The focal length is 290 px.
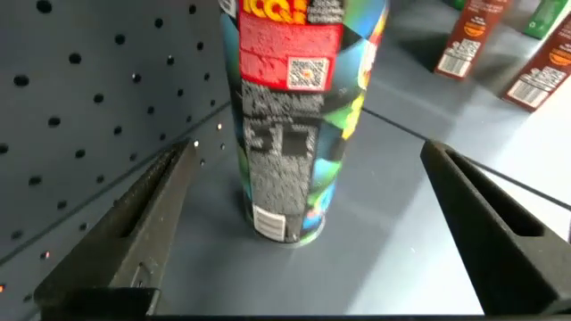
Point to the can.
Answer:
(294, 134)

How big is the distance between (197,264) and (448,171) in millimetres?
169

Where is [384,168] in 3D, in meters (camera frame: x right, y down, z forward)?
(0.091, 0.002, 0.257)

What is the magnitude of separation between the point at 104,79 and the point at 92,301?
4.98 inches

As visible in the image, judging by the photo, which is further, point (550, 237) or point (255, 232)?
point (255, 232)

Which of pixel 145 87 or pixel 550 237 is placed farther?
pixel 145 87

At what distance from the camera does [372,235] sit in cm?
21.6

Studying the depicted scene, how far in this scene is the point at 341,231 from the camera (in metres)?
0.216

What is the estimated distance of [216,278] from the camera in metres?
0.199

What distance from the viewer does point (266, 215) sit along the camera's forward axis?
178 millimetres

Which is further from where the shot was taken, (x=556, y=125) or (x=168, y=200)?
(x=556, y=125)

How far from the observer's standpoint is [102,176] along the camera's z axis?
0.179m

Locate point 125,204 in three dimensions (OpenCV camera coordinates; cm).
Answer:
(-4.3, 1.1, 8.2)

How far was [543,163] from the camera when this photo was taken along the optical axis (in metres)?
0.280

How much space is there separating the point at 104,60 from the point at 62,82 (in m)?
0.022

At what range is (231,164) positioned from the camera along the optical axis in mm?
268

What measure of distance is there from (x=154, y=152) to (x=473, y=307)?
23.7 centimetres

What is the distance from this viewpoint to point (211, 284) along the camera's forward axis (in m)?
0.196
